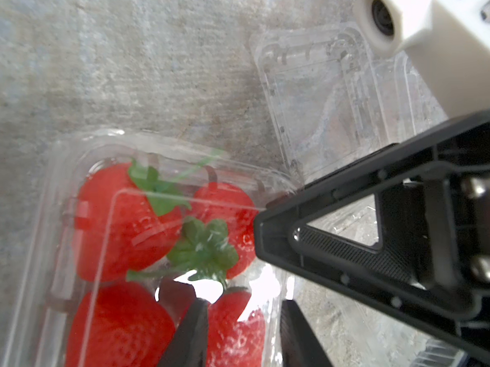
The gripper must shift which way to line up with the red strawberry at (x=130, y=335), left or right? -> left
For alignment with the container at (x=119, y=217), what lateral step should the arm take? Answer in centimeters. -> 4.4 to the left
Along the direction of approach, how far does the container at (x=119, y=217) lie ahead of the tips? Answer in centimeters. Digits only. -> 1.6
